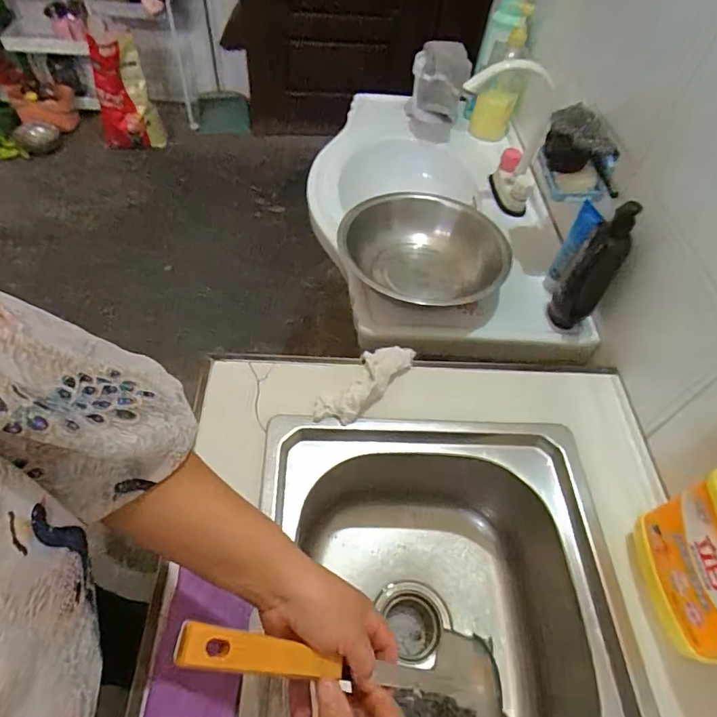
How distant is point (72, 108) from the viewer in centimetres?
221.4

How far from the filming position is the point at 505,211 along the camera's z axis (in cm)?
95.5

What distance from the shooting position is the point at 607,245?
2.126ft

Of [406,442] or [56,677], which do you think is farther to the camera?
[406,442]

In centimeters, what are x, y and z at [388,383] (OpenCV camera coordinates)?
(4.2, 3.4, 66.5)

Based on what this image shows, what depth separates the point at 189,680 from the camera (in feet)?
1.451

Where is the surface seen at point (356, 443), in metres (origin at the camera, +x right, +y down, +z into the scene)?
(-0.002, 0.110, 0.619)

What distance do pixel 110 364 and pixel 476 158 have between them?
906mm

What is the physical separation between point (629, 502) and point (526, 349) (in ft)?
0.859

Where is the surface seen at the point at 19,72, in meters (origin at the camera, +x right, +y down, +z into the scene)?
(-1.527, -1.289, 2.153)

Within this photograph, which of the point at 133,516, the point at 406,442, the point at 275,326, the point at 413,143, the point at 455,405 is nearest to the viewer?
the point at 133,516

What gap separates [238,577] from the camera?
13.71 inches

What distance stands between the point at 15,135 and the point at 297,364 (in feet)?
7.787

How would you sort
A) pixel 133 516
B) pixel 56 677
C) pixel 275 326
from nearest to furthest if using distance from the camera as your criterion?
pixel 56 677 < pixel 133 516 < pixel 275 326

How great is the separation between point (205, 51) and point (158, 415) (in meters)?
2.465

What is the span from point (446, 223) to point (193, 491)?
25.39 inches

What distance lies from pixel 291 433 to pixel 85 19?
228.8 centimetres

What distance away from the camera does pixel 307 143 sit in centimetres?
248.5

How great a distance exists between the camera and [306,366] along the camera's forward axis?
672 mm

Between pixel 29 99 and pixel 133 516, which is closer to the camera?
pixel 133 516

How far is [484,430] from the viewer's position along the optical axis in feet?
2.071

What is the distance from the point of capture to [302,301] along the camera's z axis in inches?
79.13

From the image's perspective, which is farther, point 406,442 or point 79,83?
point 79,83
